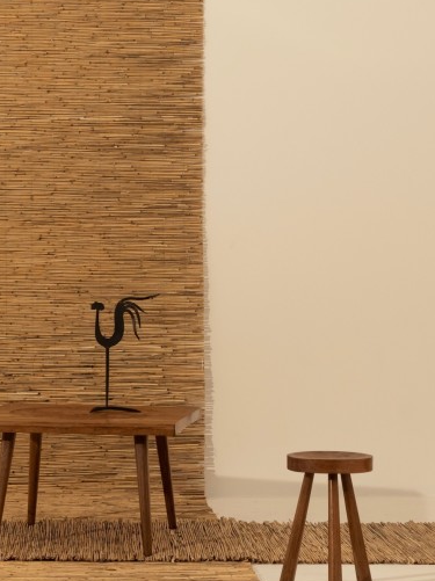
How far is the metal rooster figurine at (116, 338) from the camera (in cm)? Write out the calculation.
Endpoints: (126, 296), (126, 413)
True size ≈ 36.3 cm
Size in the image = 413 - 296 = 117 px
Focal length ≈ 1300 px
Distance = focal length × true size / size in the image = 1300 × 36.3 / 117 = 403.3 cm
